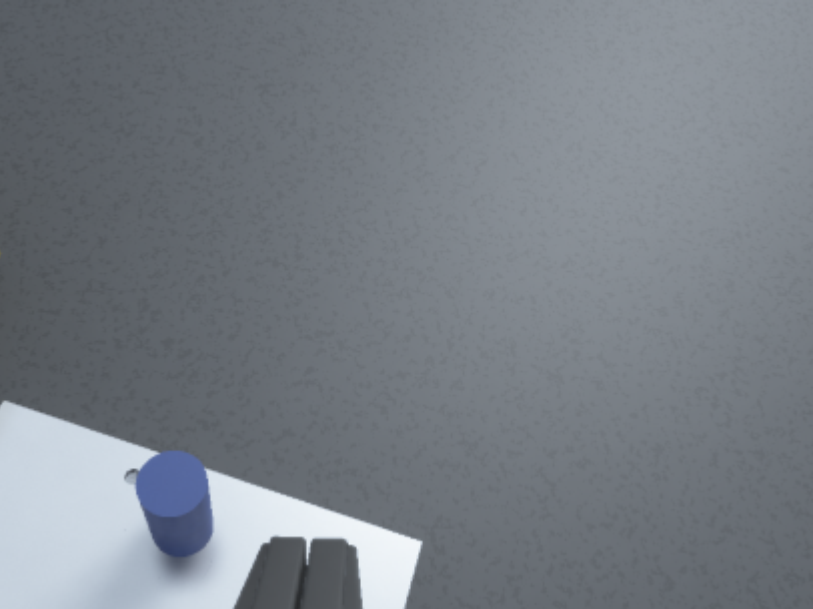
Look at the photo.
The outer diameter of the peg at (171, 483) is 0.8 in.
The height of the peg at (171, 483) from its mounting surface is 1.6 in.
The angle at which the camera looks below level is 55°.
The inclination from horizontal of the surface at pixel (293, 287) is 0°.
